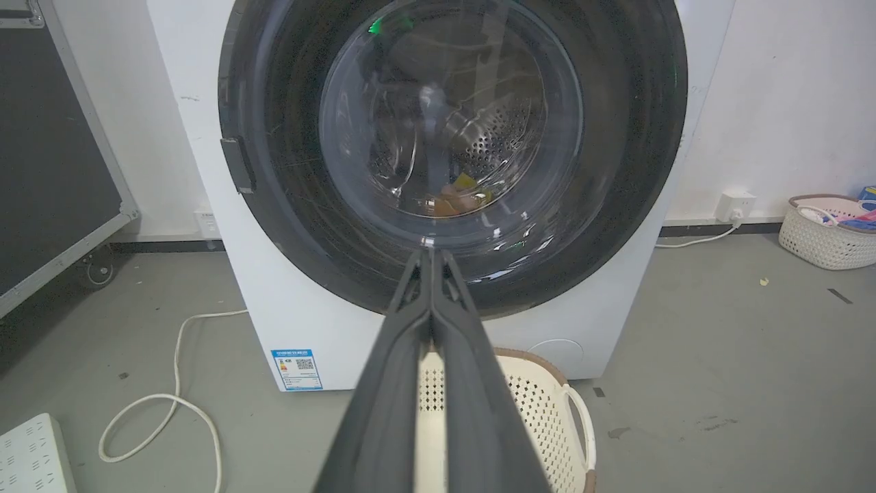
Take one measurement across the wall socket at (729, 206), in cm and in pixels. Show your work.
Physical size ≈ 10.7 cm
Endpoints: (716, 206), (752, 206)
Apparent size = 752 − 716 = 36 px
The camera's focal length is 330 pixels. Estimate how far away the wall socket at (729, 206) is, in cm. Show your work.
Distance from the camera = focal length × physical size / apparent size = 330 × 10.7 / 36 = 98.1 cm
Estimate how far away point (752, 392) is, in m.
0.62
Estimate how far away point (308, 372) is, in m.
0.58
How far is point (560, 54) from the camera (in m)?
0.35
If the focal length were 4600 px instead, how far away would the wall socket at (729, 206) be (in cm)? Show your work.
Distance from the camera = focal length × physical size / apparent size = 4600 × 10.7 / 36 = 1367.2 cm
